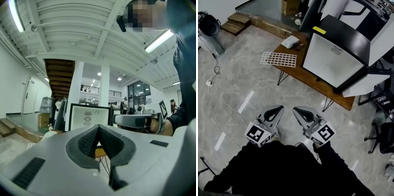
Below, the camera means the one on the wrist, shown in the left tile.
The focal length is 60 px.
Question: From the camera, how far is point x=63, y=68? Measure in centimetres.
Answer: It's roughly 206 centimetres from the lens.

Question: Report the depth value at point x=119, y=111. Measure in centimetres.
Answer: Depth: 80 centimetres.

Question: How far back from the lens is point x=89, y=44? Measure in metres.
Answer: The camera is 1.36 metres from point x=89, y=44.

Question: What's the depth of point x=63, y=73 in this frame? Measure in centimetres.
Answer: The depth is 224 centimetres.

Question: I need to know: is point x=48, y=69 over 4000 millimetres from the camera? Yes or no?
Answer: no

